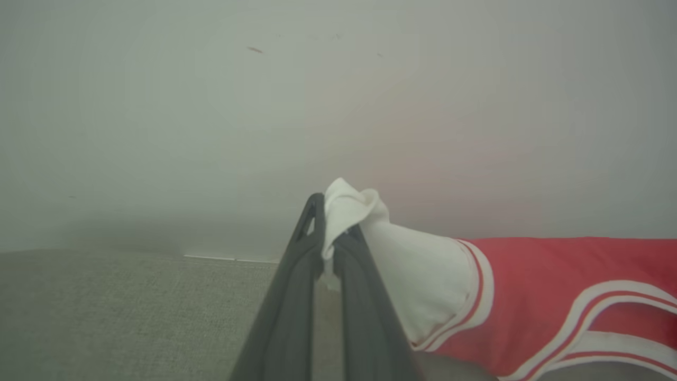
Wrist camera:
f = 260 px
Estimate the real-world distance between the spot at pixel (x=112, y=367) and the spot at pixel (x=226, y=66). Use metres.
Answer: Approx. 0.270 m
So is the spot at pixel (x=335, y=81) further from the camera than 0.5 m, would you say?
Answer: No
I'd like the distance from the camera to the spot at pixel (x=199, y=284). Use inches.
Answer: Approx. 8.8 in
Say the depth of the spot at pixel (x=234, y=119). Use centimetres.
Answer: Approx. 30.4 cm
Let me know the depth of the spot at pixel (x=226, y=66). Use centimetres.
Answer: Approx. 26.9 cm
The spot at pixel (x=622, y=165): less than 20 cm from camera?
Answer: No
